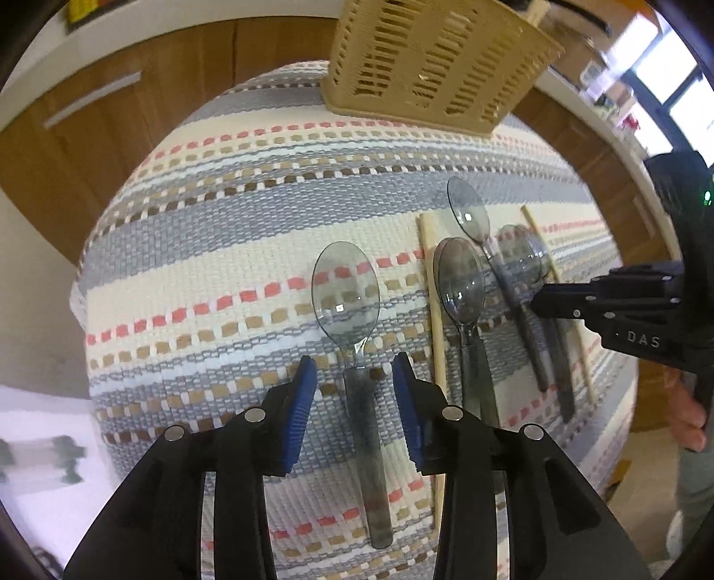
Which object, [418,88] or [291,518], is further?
[418,88]

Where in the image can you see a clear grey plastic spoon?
(347,294)

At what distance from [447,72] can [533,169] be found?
0.557 ft

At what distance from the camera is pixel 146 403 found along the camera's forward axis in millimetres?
102

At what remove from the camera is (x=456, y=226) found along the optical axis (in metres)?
0.18

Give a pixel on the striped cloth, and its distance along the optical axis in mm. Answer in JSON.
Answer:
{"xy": [214, 232], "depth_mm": 138}

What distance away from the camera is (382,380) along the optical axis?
0.451ft

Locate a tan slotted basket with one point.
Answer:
(428, 62)

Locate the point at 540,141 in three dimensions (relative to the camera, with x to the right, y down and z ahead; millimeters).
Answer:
(277, -233, 296)

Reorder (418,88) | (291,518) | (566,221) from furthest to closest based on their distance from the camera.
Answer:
(566,221) → (418,88) → (291,518)

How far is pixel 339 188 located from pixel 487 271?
11.6 cm

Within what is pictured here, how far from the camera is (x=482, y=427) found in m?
0.07

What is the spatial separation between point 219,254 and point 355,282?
3.04 inches

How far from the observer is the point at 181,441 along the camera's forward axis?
0.202 ft

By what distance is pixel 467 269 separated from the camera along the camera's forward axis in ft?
0.51

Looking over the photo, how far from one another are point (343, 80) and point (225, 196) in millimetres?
129

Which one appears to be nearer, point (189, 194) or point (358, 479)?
point (358, 479)

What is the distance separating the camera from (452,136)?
0.731 feet

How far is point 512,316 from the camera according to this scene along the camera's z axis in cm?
17.2

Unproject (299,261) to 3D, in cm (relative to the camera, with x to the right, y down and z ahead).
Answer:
(-3.1, -1.8, 14.6)
